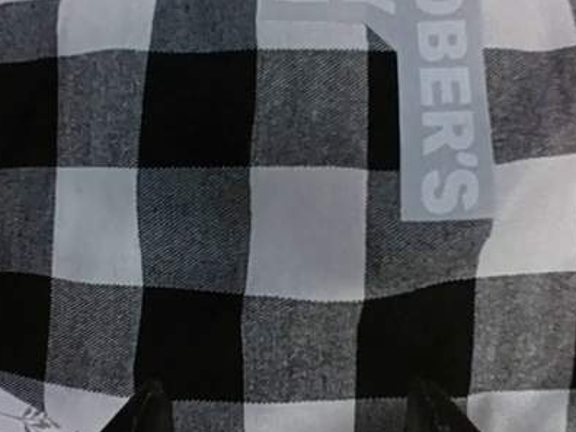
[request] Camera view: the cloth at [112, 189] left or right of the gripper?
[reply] left
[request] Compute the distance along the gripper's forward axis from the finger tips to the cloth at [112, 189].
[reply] 7.3 cm
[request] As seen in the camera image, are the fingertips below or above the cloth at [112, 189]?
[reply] below
